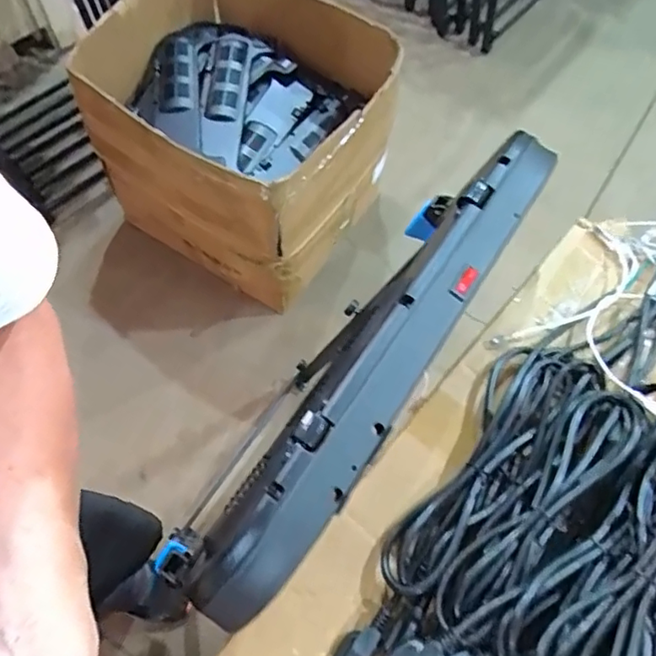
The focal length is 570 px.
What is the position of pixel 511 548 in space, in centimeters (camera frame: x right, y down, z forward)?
(12.9, 15.5, 40.4)

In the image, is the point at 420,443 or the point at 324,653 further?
the point at 420,443

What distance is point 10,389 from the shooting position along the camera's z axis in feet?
1.229

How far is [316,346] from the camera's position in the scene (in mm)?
1572

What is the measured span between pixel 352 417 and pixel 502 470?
0.157 m

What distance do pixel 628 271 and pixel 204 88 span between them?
120.9 centimetres

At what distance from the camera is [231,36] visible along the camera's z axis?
145.4cm

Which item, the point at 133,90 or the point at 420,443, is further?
the point at 133,90

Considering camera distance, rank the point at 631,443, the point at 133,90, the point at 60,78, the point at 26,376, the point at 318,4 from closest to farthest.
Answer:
the point at 26,376 → the point at 631,443 → the point at 318,4 → the point at 133,90 → the point at 60,78

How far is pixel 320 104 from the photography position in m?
1.454

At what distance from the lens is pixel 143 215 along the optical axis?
1550 mm

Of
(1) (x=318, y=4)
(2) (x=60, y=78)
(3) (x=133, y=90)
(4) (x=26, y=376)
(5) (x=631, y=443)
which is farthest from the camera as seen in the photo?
(2) (x=60, y=78)

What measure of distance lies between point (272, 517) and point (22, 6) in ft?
6.864

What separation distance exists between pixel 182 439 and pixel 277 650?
3.439ft

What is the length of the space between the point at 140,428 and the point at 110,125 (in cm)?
70.1

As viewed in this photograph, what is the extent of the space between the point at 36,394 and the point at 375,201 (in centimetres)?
134.7

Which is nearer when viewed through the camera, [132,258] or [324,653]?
[324,653]

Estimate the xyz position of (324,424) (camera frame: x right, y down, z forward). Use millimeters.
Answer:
(-2, 63, 377)

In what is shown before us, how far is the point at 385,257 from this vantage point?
1642 millimetres

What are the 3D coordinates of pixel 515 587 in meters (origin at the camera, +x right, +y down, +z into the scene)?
(0.129, 0.178, 0.395)

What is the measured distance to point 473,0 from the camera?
2.021 metres

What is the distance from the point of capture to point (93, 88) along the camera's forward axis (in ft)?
3.913

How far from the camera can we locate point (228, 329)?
5.253 ft
